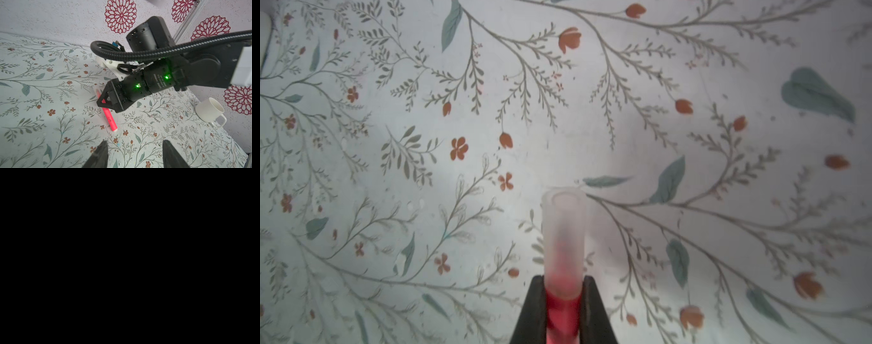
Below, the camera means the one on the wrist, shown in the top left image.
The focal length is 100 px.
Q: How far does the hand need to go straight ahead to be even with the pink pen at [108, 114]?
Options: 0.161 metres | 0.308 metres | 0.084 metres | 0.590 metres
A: 0.161 metres
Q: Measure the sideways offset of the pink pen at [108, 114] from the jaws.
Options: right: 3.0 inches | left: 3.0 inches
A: left: 3.0 inches
